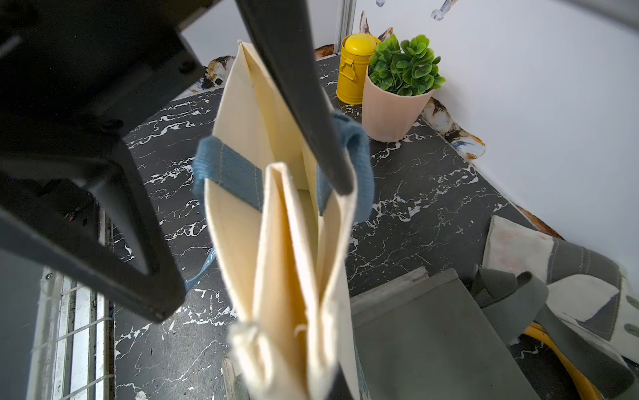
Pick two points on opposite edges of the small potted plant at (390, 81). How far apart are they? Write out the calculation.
True size ≈ 13.0 cm
Endpoints: (369, 65), (424, 106)
Size in the image = √((424 - 369)² + (106 - 65)²) = 69 px
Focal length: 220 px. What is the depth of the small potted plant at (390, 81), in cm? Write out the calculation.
Distance from the camera = focal length × true size / size in the image = 220 × 13.0 / 69 = 41.4 cm
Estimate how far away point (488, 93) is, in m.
0.430
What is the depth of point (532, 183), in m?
0.414
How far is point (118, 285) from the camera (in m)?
0.068
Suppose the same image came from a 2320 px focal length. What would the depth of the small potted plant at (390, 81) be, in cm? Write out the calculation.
Distance from the camera = focal length × true size / size in the image = 2320 × 13.0 / 69 = 437.1 cm
